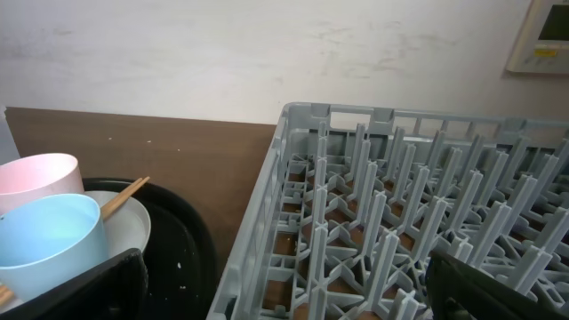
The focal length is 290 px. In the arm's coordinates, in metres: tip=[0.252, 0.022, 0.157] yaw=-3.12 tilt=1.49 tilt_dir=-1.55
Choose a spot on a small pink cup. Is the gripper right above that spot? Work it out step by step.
Small pink cup: pixel (40, 176)
Going straight down, the gripper lands: below the picture
Gap right in the picture ≈ -0.252 m
Gap up in the picture ≈ 0.184 m
Picture right, in the arm's axes = (cos(yaw), sin(yaw)) = (cos(-3.12), sin(-3.12)) = (-1.000, -0.022)
Picture up, in the arm's axes = (-sin(yaw), cos(yaw)) = (0.022, -1.000)
Move = gap right * picture right + gap up * picture up = -0.252 * (-1.000, -0.022) + 0.184 * (0.022, -1.000) = (0.256, -0.178) m
Goal = tip + move = (0.252, 0.022) + (0.256, -0.178) = (0.508, -0.156) m
Length of the move = sqrt(0.256^2 + (-0.178)^2) = 0.312 m
Lined up (within 0.02 m)? 0.312 >= 0.02, so no
